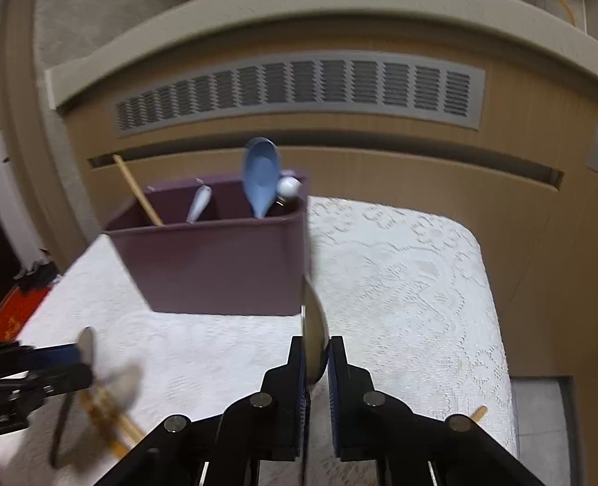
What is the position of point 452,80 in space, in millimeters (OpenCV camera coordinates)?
(177, -201, 259)

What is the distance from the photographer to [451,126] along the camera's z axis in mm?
292

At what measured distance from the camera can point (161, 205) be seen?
0.277 m

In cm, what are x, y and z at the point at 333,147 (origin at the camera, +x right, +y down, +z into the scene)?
(4.6, -13.4, 37.2)

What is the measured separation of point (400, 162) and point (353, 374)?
31.8 cm

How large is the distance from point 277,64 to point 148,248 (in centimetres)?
27.1

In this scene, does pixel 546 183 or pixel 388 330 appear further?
pixel 546 183

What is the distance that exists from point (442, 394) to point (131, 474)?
8.39 inches

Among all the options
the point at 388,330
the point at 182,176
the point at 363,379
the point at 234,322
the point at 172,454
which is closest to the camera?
the point at 172,454

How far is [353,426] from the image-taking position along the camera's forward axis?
0.065 metres

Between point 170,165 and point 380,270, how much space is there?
394mm

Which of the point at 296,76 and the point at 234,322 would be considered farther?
the point at 296,76

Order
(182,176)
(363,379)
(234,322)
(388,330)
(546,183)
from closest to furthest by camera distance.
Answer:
1. (363,379)
2. (388,330)
3. (234,322)
4. (546,183)
5. (182,176)

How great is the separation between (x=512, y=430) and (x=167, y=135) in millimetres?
578

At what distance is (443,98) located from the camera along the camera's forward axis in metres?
0.276

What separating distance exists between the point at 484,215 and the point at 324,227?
23.5 centimetres

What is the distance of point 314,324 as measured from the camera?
0.402 feet

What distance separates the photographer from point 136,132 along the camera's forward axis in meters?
0.423

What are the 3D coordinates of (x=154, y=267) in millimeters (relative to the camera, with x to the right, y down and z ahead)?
(-132, 19, 231)

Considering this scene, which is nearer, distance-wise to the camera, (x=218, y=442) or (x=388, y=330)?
(x=218, y=442)

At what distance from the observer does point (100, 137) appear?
0.448 metres

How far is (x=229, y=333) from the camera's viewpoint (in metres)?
0.245

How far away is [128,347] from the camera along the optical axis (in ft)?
0.768
